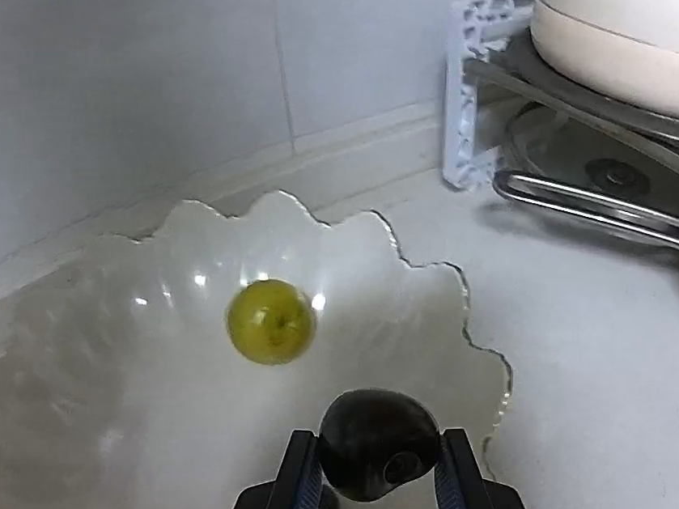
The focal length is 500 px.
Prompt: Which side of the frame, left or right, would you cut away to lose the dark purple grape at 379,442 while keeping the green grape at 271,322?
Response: right

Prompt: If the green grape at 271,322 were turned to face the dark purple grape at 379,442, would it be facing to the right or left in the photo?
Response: right

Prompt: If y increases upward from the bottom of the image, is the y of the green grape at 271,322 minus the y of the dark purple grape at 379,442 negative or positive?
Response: positive

